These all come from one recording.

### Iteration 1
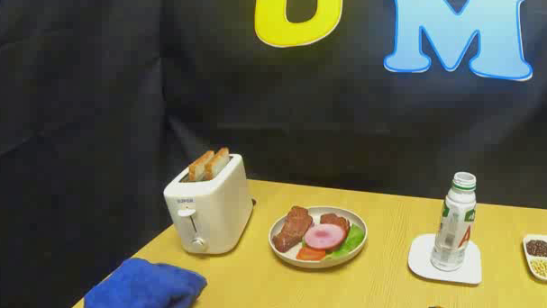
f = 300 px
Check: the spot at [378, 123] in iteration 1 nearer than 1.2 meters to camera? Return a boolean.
true


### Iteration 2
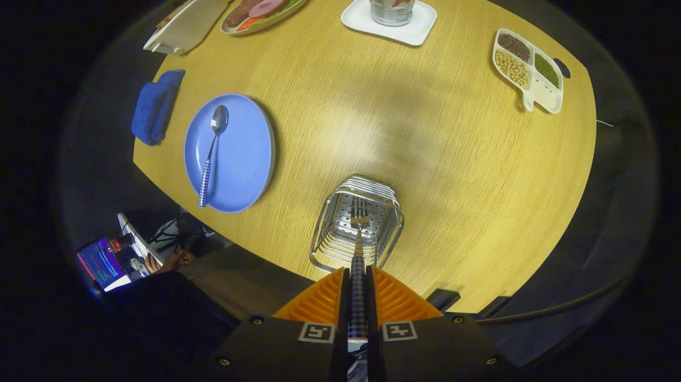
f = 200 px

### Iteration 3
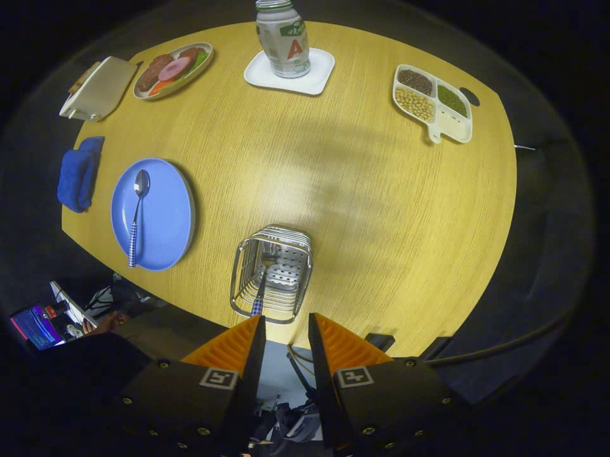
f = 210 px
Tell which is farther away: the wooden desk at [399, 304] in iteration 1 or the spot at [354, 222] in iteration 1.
spot at [354, 222] in iteration 1

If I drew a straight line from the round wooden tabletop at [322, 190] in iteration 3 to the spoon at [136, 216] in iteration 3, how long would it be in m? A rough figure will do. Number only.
0.32

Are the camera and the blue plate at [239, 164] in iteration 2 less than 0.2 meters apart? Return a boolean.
false

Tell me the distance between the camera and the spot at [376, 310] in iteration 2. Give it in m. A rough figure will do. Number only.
0.08

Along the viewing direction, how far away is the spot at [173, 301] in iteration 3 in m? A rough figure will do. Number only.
0.32

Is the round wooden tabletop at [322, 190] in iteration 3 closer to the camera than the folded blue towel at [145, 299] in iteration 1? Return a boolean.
true

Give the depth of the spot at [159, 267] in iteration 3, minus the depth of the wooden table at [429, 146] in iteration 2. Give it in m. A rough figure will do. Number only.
0.04

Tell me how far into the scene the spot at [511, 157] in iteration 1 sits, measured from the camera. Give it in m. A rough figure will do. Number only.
0.62

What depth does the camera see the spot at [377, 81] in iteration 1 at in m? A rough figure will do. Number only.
0.76

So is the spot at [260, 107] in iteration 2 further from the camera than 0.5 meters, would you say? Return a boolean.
false

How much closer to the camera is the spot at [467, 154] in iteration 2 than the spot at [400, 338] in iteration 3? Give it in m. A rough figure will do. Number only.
0.08

